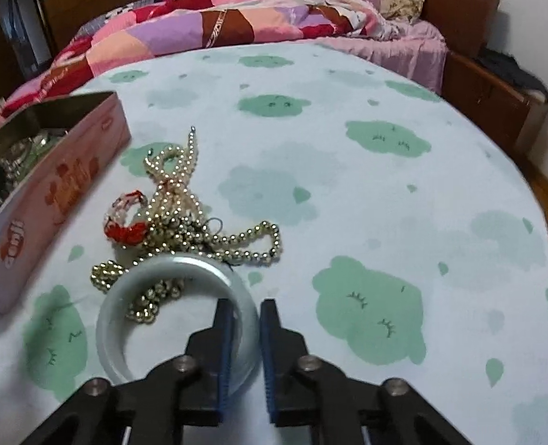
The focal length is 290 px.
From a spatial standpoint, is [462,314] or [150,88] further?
[150,88]

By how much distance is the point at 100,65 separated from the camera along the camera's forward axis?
26.77 inches

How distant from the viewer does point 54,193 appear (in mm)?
151

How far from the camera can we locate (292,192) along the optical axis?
17.8cm

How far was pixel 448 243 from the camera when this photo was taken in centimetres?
14.6

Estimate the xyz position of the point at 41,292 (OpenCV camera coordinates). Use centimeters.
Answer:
(-13.7, 4.1, 12.6)

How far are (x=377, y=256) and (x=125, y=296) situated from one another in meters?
0.128

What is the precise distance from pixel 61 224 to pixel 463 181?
29.2cm

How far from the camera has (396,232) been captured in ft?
0.507

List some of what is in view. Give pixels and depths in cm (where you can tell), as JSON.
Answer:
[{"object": "desk", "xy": [345, 205], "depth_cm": 17.0}, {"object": "pale translucent white bangle", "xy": [175, 272]}]

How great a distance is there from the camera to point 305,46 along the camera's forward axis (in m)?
0.364

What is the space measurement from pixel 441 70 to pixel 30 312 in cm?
168.1

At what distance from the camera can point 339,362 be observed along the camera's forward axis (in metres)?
0.108

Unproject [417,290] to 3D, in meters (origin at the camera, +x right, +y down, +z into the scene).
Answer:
(0.073, 0.033, 0.129)

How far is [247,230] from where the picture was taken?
154mm

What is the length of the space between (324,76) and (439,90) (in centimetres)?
136.8

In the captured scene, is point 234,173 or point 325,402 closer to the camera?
point 325,402

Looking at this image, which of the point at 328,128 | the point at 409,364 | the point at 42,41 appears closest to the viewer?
the point at 409,364
